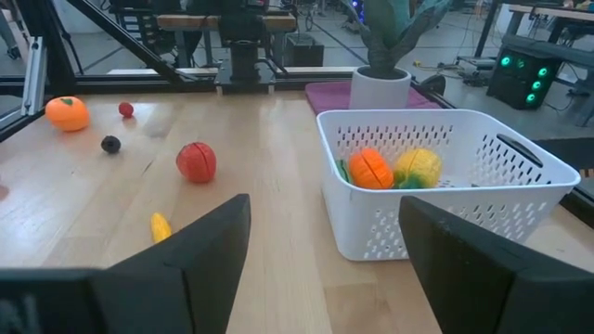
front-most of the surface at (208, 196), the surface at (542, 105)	The surface at (208, 196)
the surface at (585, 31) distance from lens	2.919 m
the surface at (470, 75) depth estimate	3.475 m
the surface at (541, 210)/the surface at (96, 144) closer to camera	The surface at (541, 210)
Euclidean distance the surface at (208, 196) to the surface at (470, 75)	3.936 m
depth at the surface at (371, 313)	0.230 m
